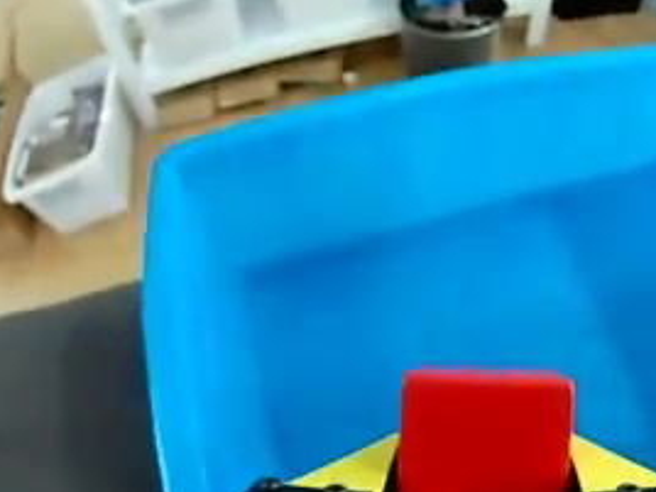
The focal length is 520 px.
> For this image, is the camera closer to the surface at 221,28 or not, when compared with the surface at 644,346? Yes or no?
no
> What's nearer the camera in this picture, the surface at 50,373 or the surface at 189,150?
The closer one is the surface at 189,150.
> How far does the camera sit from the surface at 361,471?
9.9 cm, roughly.
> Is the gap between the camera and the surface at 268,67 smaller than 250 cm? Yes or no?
yes
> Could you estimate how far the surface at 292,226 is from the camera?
Roughly 19.6 cm.
